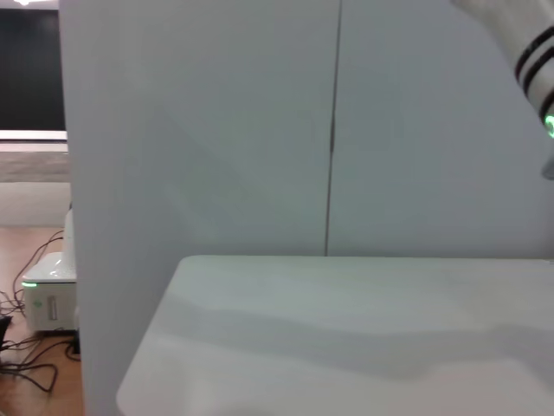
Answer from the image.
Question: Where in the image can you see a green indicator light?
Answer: x=30, y=285

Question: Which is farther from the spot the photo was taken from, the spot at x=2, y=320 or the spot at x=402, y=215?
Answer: spot at x=2, y=320

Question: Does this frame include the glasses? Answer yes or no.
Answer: No

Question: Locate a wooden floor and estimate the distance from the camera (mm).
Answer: x=66, y=393, 1550 millimeters

